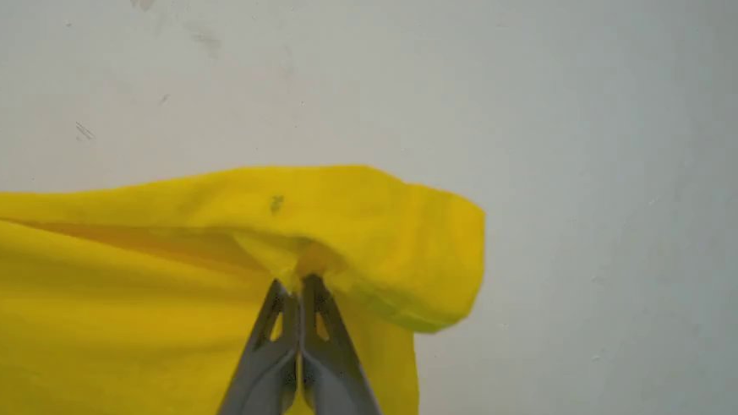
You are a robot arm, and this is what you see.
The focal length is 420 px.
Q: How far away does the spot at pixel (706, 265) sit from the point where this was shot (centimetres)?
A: 32.1
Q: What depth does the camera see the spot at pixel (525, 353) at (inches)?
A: 12.4
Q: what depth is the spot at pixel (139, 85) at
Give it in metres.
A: 0.294
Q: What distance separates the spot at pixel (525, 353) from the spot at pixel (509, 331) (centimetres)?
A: 2.0
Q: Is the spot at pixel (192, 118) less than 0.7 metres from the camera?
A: Yes
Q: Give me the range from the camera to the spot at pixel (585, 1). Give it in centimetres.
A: 29.6
